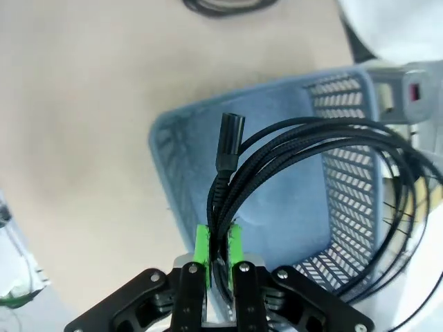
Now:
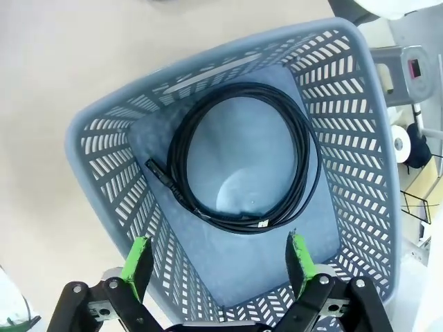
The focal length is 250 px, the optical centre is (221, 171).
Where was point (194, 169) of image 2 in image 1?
hidden
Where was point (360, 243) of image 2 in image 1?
[348, 238]
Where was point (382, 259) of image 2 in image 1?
[365, 252]
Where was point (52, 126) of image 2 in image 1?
[100, 112]
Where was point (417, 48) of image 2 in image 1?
[420, 73]
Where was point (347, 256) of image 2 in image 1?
[336, 250]
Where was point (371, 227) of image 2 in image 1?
[358, 225]
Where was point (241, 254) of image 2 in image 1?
[250, 238]
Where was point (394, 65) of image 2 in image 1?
[395, 86]
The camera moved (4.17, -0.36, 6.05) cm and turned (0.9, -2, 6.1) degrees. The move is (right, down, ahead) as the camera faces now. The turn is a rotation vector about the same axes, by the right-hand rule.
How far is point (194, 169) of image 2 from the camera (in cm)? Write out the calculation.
In image 1: hidden, so can't triangulate
Estimated depth ~ 27.5 cm
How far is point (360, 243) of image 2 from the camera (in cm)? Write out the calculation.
In image 1: (348, 238)
Lens distortion: too large to triangulate
Estimated depth ~ 27.7 cm
